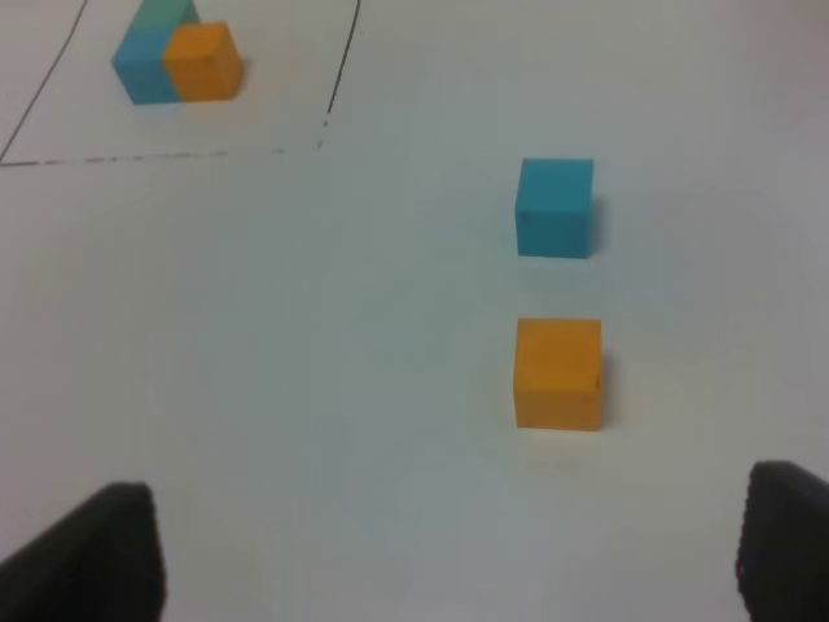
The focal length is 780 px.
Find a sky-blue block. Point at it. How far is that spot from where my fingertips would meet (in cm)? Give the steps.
Where the fingertips would meet: pixel (442, 516), depth ≈ 12.0 cm
Sky-blue block: pixel (553, 206), depth ≈ 40.9 cm
Ahead = object depth − fingertip depth = 40.9 − 12.0 = 28.9 cm
Right of the fingertips ≈ 7.0 cm
Down from the fingertips ≈ -8.8 cm
Straight-line distance = √(ahead² + right² + down²) = √(28.9² + 7.0² + (-8.8)²) = 31.0 cm
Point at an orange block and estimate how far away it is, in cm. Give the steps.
Location: (557, 382)
Opposite edges: (556, 428), (559, 321)
Size in the image = √((559 − 556)² + (428 − 321)²) = 107 px
Actual size ≈ 5.1 cm
Distance from the camera = focal length × actual size / size in the image = 780 × 5.1 / 107 = 37.2 cm
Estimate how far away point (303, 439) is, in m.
0.388
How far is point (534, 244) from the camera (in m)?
0.429
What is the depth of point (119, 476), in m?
0.393
